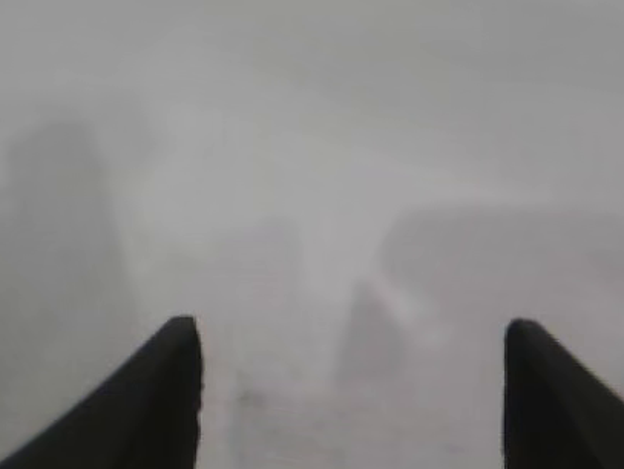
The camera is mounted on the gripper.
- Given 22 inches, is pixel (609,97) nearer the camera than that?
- yes
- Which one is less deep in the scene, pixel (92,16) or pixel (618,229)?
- Looks like pixel (618,229).
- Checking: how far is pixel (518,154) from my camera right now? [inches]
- 10.4 inches from the camera.
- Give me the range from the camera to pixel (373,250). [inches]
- The depth is 10.1 inches.
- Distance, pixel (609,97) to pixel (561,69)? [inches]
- 0.7 inches
